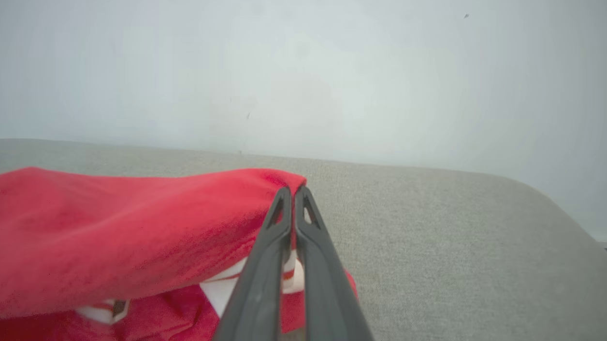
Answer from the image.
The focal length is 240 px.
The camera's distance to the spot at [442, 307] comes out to 171 mm.
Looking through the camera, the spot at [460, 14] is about 385 mm away.
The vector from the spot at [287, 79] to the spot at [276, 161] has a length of 191 mm.
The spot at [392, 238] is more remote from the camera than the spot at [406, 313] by 61 mm.
